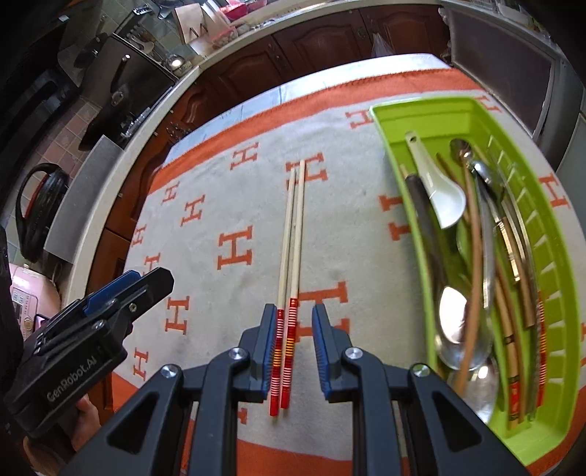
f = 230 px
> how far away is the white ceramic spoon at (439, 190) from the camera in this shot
14.6 cm.
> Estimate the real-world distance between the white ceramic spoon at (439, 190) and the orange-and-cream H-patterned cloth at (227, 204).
23.2 cm.
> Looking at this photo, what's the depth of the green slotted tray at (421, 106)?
15.3 cm.
